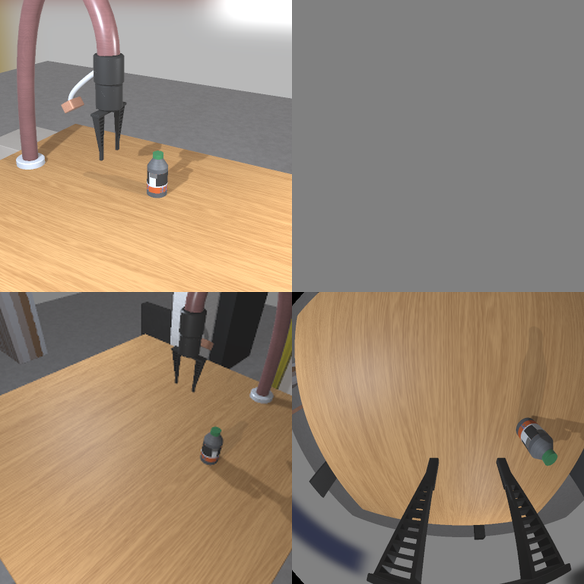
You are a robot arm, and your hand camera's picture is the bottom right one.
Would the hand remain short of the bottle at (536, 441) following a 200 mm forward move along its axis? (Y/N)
N

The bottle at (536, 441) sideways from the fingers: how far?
Right by 0.142 m

